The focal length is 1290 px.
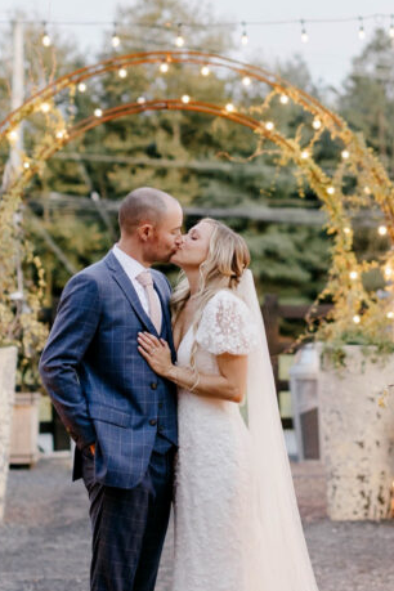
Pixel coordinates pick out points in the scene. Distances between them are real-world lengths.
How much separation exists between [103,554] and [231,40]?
70.6ft

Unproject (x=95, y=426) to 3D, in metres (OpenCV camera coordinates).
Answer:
(-0.28, 0.36, 3.60)

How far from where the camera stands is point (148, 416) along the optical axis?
369 centimetres

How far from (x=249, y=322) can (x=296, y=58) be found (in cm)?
2229

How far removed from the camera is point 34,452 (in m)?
11.8

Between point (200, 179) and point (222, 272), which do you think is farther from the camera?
point (200, 179)

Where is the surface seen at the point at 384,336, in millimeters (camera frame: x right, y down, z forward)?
(1165, 256, 8004)

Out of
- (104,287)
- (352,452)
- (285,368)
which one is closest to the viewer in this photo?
(104,287)

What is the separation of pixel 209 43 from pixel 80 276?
20.7m

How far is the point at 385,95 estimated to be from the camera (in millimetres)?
23836

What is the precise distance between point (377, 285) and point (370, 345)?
38.0 ft

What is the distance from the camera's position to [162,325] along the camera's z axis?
151 inches

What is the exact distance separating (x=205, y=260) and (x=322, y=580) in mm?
2860

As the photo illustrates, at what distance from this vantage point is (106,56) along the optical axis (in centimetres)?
2354

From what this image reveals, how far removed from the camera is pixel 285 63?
25.2 metres

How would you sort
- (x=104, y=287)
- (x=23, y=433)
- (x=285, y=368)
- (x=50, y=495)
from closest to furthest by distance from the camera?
(x=104, y=287) → (x=50, y=495) → (x=23, y=433) → (x=285, y=368)

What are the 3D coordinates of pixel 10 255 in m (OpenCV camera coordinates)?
(-1.22, -0.27, 8.53)

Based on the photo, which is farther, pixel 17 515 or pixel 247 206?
pixel 247 206

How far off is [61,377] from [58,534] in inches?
178

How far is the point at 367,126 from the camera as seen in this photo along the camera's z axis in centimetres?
2350

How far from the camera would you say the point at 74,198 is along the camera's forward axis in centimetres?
2280

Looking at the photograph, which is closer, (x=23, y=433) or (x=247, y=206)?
(x=23, y=433)

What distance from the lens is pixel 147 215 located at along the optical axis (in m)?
3.73
